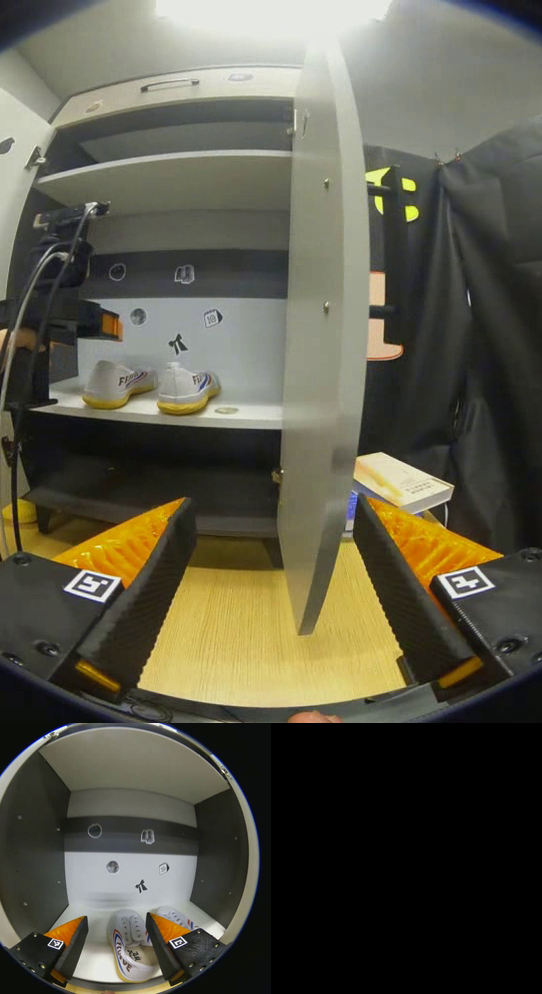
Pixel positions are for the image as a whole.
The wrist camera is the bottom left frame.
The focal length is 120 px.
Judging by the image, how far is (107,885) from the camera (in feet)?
1.153

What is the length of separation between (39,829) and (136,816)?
273 mm

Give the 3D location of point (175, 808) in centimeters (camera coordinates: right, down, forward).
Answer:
(15.3, -20.2, 38.4)

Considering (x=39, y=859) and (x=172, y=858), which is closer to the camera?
(x=39, y=859)

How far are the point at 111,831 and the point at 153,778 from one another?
22.1 centimetres

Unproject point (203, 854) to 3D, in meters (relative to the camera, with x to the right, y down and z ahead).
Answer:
(0.254, -0.018, 0.391)

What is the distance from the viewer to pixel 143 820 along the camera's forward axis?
0.353m

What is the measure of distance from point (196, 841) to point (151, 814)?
214 millimetres

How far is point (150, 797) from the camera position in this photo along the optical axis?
355mm

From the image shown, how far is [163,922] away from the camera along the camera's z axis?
11.9 centimetres

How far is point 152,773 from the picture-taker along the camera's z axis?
23.9 cm

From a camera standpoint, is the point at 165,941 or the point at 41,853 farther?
the point at 41,853

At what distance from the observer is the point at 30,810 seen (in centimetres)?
13.9

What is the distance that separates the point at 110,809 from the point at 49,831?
0.634 ft

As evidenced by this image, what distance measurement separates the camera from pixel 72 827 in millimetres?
306

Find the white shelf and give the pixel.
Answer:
(93, 956)

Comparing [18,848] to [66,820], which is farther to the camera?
[66,820]

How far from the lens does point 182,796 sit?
36.1 centimetres
